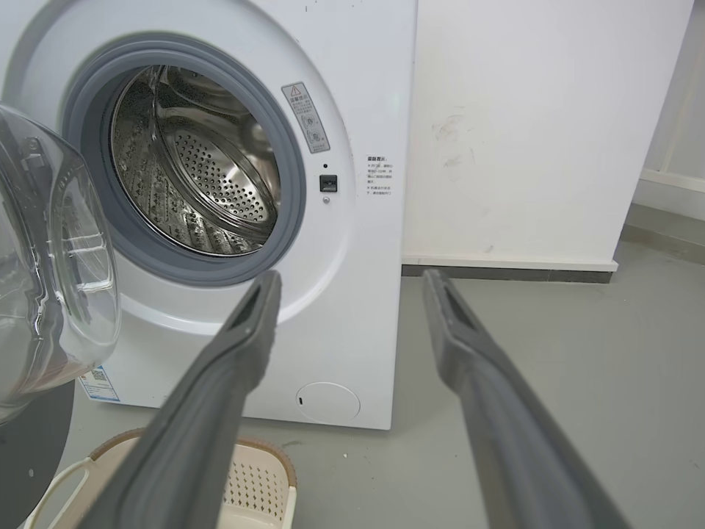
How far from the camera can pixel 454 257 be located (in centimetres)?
112.2

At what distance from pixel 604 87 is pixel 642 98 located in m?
0.101

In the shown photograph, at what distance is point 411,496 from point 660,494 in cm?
40.6

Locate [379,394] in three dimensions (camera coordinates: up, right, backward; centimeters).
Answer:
(-22.0, 4.4, -61.7)

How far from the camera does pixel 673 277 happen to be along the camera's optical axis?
1.142 metres

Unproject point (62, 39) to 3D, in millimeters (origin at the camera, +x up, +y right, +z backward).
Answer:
(269, -346, -411)

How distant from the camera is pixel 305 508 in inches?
22.48

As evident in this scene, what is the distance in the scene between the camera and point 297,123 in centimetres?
42.9

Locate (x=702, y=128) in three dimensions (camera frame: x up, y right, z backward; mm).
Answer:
(470, 1206, -1222)

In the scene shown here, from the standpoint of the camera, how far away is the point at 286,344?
57.9 cm

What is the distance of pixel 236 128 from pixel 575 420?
926mm

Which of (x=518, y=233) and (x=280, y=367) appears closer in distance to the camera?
(x=280, y=367)

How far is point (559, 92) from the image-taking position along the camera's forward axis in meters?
0.884

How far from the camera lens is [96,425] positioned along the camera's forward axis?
698mm

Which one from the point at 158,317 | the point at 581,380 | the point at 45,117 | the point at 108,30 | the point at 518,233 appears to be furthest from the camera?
the point at 518,233

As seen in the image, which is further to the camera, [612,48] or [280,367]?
[612,48]

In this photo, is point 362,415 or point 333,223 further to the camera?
point 362,415

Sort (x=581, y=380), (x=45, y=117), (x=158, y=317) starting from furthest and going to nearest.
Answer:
(x=581, y=380) → (x=158, y=317) → (x=45, y=117)

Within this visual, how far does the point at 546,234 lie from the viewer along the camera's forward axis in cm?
106.0

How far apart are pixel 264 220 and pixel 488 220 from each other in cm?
63.2

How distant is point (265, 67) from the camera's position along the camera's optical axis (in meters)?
0.402

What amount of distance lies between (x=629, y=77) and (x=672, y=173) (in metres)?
0.703

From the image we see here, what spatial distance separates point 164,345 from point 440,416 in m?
0.531
